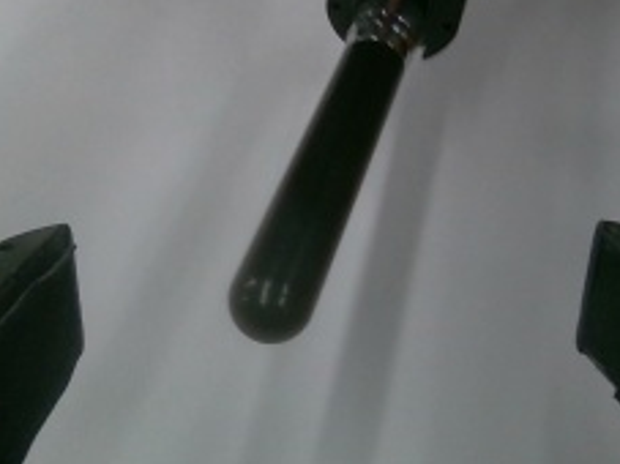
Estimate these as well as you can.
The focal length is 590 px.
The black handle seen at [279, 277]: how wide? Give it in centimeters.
1.4 cm
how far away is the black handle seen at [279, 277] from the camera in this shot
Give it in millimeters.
106 mm
